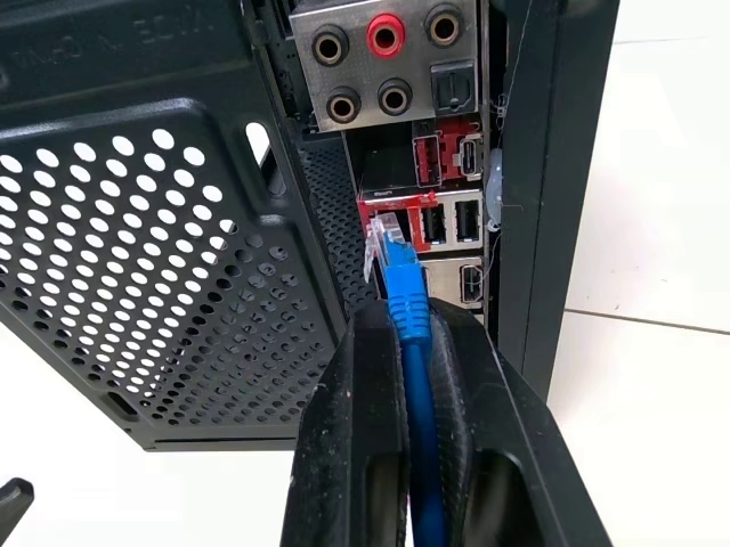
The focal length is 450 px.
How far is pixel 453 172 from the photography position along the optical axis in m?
0.111

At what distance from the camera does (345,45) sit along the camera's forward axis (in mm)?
90

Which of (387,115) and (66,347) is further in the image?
(66,347)

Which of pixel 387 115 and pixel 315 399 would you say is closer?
pixel 315 399

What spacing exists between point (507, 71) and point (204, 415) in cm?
17.5

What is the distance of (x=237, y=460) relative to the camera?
8.31 inches

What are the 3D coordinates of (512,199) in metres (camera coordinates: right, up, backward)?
(0.038, 0.018, -0.112)

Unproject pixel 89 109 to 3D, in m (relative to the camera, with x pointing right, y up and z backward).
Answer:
(-0.062, 0.038, -0.102)

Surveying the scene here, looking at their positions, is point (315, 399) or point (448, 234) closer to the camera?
point (315, 399)

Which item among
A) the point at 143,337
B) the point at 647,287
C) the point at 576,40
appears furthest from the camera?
the point at 647,287

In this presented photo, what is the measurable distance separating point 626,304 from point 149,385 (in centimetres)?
22.4

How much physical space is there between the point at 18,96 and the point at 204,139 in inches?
1.65

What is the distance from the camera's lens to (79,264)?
0.443 ft

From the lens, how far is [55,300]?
146 millimetres

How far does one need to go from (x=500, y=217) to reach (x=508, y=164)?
0.051 feet

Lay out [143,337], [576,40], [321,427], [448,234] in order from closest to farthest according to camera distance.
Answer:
[321,427] → [576,40] → [448,234] → [143,337]

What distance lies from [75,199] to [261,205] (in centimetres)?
4.9

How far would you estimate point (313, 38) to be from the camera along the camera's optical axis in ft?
0.294

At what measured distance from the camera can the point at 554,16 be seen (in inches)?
3.30

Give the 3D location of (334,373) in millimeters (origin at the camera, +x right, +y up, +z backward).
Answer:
(-4, -16, -71)

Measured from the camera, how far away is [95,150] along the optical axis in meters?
0.107

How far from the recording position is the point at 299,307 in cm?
14.3

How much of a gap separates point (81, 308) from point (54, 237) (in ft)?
0.101
